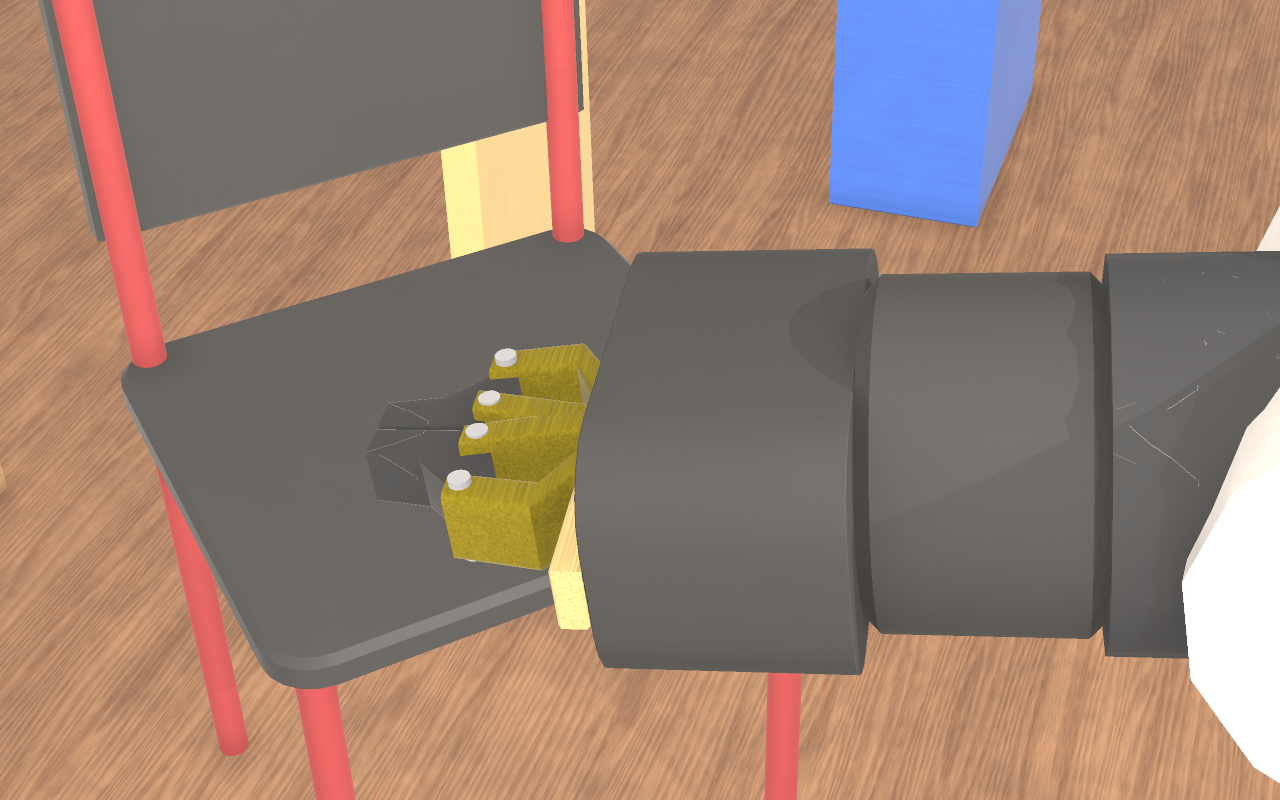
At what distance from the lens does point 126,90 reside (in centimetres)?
142.9

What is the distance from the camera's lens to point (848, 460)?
1.093 ft

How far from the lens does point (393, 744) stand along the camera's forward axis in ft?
6.032

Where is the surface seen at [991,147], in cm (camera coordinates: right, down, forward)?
(46.4, -33.4, 253.4)

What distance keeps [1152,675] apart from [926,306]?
5.352 ft

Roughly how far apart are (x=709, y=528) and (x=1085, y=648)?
166.1 centimetres

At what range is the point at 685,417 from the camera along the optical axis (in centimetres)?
34.2

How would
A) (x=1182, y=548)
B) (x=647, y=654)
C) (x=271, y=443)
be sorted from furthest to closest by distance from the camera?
(x=271, y=443) → (x=647, y=654) → (x=1182, y=548)

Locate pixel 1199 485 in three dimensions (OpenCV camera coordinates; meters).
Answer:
(0.094, 0.014, 0.324)

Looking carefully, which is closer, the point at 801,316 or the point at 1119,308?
the point at 1119,308

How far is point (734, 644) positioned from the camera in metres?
0.348

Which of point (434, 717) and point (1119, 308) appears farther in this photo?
point (434, 717)

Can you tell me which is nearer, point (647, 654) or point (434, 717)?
point (647, 654)

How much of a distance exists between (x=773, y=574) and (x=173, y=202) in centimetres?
123.7

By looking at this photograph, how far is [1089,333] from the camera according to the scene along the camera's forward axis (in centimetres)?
33.8

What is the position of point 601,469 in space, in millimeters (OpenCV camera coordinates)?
(-7, 12, 338)

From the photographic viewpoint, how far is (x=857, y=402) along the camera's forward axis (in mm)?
342

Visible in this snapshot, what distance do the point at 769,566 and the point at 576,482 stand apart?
37 mm

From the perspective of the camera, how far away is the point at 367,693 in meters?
1.893

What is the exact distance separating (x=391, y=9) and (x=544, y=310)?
27.9 cm

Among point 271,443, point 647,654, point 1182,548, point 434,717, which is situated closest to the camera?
point 1182,548

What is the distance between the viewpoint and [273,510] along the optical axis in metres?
1.407

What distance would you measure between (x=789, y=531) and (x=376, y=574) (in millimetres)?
1044
